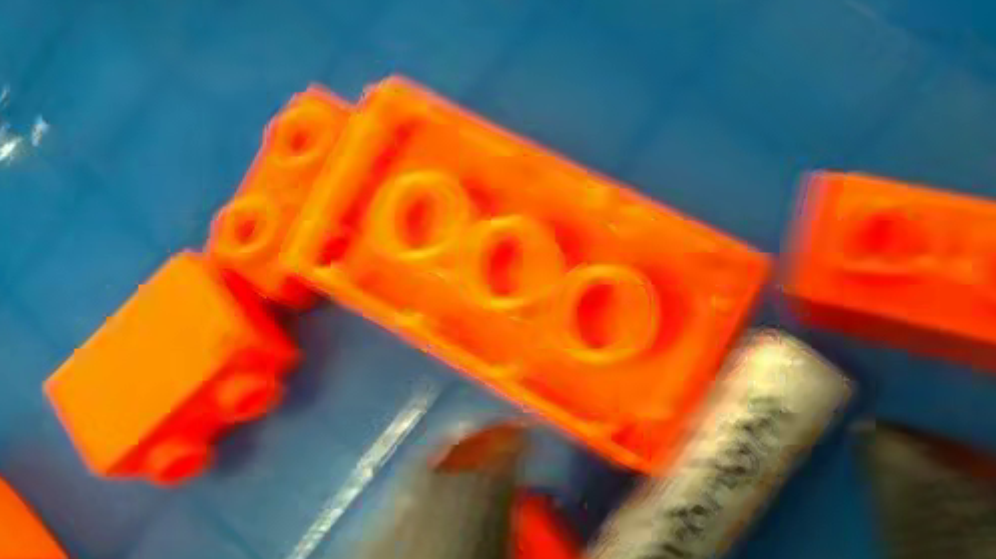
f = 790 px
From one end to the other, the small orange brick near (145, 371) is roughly 1.5 inches.
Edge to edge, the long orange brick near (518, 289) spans 1.3 inches.
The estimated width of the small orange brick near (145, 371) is 1.0 inches.
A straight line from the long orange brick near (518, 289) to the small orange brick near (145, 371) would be 2.5 inches long.
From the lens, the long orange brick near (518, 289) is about 4.4 inches away.
